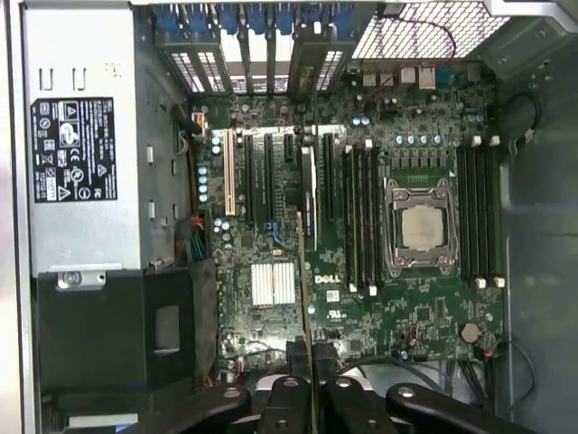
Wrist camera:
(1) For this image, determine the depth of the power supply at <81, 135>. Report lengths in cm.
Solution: about 21.9 centimeters
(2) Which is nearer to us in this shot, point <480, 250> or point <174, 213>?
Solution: point <174, 213>
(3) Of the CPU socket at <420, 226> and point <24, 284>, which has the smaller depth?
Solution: point <24, 284>
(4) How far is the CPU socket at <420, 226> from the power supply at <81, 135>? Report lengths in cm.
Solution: about 31.3 centimeters
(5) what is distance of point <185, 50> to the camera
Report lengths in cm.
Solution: about 26.8 centimeters
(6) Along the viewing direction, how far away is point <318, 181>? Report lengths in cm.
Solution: about 36.4 centimeters
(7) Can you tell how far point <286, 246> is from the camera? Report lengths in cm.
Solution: about 37.3 centimeters
